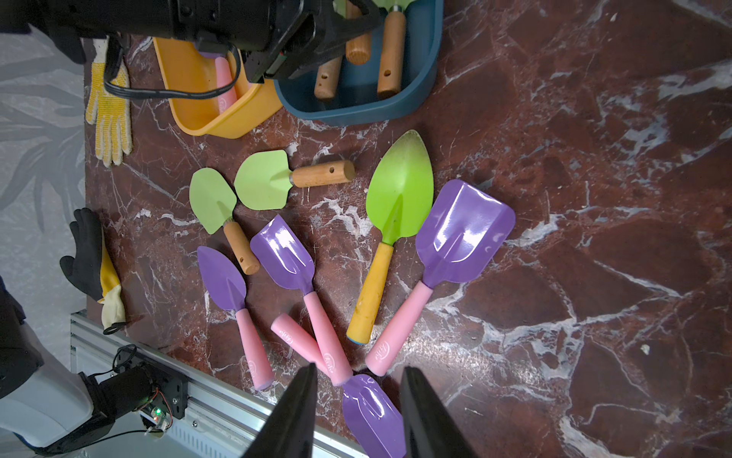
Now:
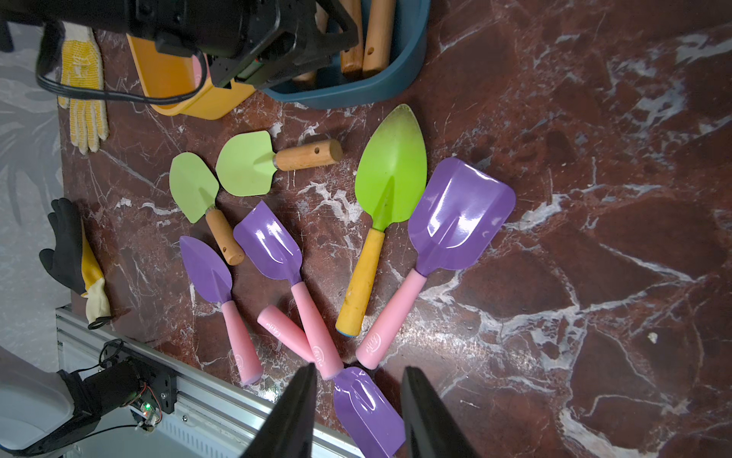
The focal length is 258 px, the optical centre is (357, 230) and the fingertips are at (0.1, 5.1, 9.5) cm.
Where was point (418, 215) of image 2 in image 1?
[425, 230]
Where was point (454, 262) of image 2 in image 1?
[459, 275]
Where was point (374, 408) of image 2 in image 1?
[382, 415]
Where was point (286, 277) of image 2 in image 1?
[299, 287]
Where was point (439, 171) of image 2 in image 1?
[444, 191]
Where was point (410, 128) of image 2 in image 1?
[418, 151]
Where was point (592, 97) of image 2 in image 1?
[584, 127]
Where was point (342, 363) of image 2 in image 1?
[352, 370]
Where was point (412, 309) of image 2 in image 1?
[419, 319]
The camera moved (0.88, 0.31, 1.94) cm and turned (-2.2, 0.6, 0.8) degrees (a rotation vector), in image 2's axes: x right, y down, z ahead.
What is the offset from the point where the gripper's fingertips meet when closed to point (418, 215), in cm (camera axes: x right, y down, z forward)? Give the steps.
In image 1: (425, 230)
Lens distortion: small
With the camera's turn undone = (425, 230) rotated by (2.2, -0.6, -0.8) degrees = (422, 219)
Parallax in x = 422 - 418 = 4 px, too small to triangulate
Depth ≈ 23.9 cm
Right of the camera = (x - centre x) × depth / focal length = (418 - 357) × 23.9 / 258 = 5.7 cm
Down from the camera = (y - centre y) × depth / focal length = (215 - 230) × 23.9 / 258 = -1.4 cm
From the fingertips = (right, down, depth) - fingertips = (5.7, -1.4, 23.9) - (0.1, 5.1, 9.5) = (5.6, -6.5, 14.4) cm
Between the fingers? no
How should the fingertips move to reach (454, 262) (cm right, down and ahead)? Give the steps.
In image 1: (459, 275)
Lens distortion: small
With the camera's turn undone = (459, 275) rotated by (2.2, -0.6, -0.8) degrees = (456, 263)
Parallax in x = 456 - 454 = 2 px, too small to triangulate
Depth ≈ 23.7 cm
Right of the camera ≈ 8.9 cm
Down from the camera ≈ 2.7 cm
From the fingertips = (right, down, depth) - fingertips = (8.9, 2.7, 23.7) - (0.1, 5.1, 9.5) = (8.8, -2.4, 14.2) cm
Between the fingers? no
